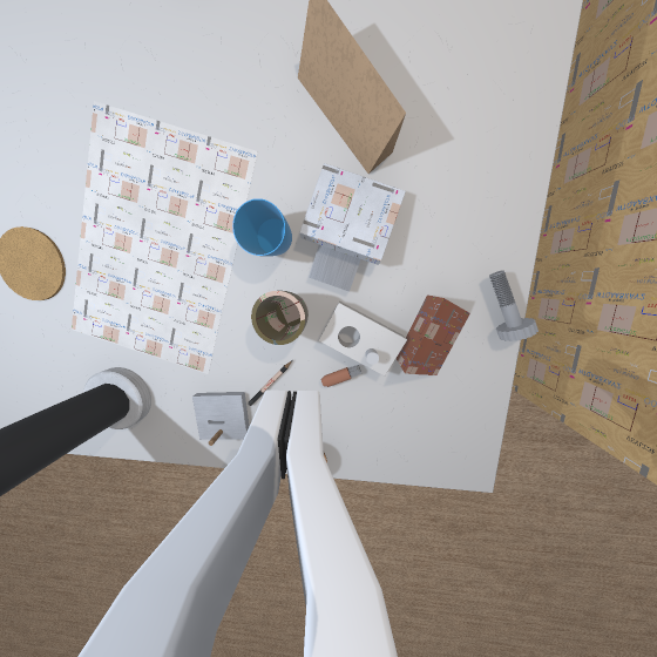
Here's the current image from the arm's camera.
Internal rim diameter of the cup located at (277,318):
5cm
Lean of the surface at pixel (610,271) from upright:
0°
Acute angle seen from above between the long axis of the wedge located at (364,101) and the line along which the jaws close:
50°
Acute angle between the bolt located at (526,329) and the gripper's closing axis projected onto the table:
64°
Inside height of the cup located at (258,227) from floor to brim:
6cm
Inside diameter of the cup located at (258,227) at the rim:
5cm
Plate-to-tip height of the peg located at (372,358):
2cm
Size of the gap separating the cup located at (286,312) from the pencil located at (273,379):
4cm
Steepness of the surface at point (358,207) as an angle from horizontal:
12°
